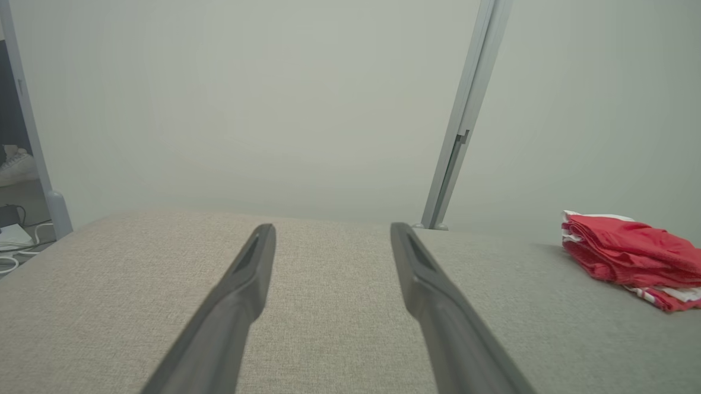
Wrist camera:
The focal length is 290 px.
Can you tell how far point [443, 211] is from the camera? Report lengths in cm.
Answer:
81.6
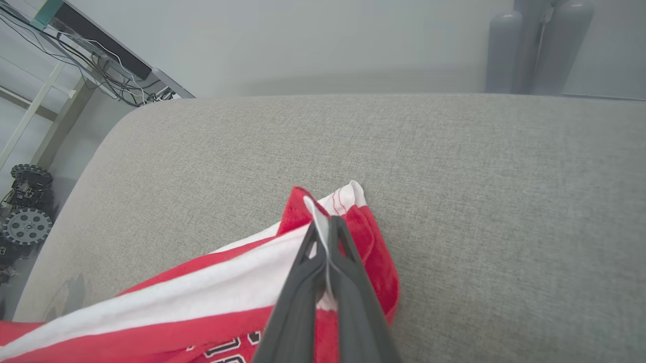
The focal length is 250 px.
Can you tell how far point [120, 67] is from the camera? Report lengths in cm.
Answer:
122.2
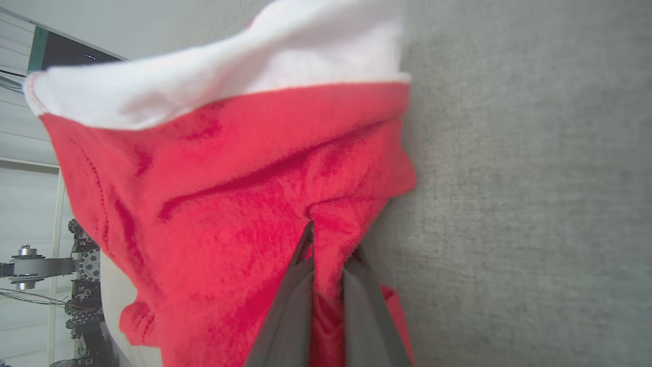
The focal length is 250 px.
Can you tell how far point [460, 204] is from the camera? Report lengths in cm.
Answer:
7.6
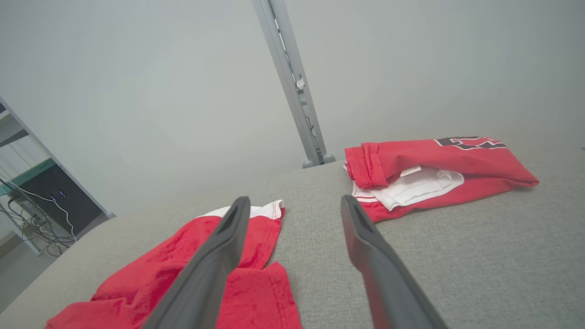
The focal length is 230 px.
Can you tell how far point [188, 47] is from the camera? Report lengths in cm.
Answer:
60.1
